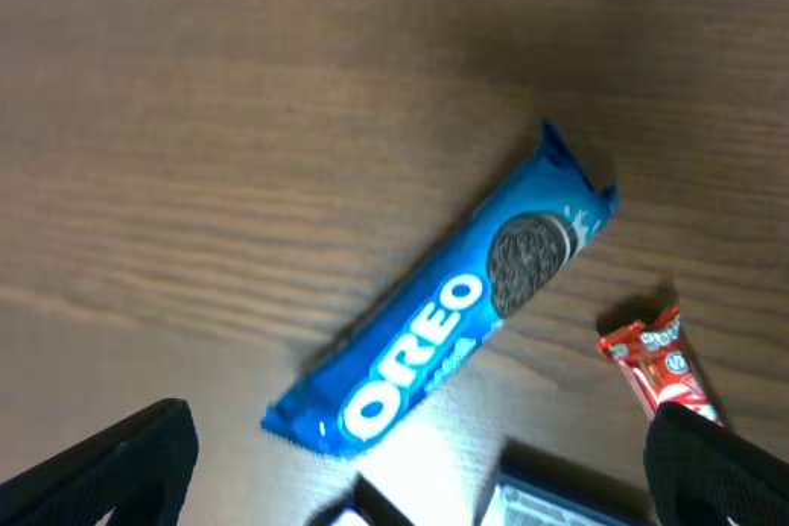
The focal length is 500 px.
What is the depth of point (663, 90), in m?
0.224
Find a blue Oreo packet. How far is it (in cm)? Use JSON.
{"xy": [545, 213], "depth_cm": 19.0}
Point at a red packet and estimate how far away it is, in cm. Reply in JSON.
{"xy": [646, 348], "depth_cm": 21.4}
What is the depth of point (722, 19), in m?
0.219
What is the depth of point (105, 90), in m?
0.261
